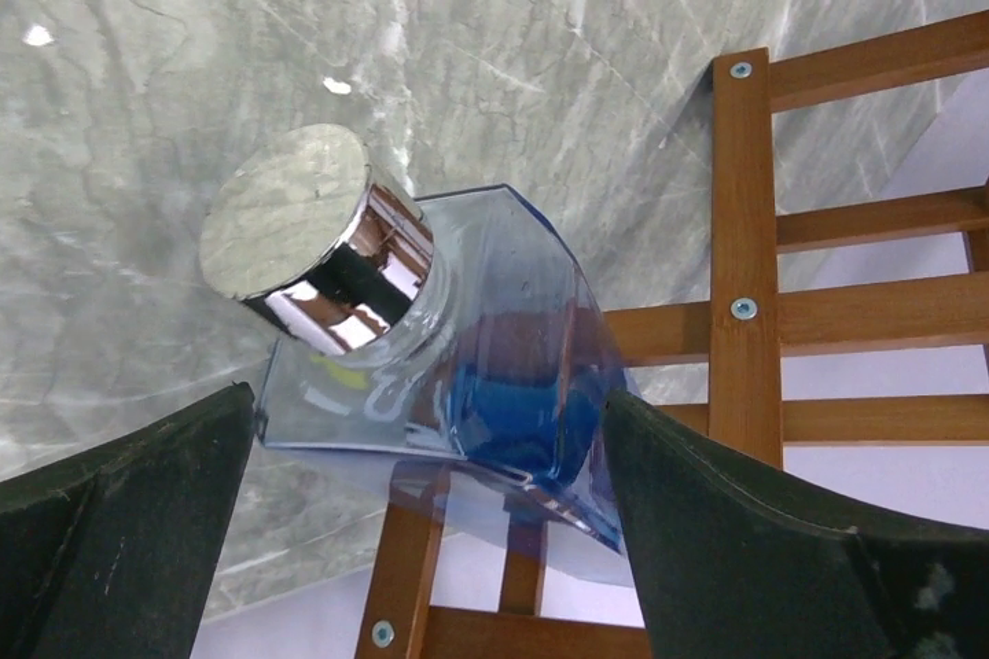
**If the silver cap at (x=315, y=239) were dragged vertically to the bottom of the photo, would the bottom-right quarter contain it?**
no

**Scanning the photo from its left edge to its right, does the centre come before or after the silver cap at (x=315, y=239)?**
after

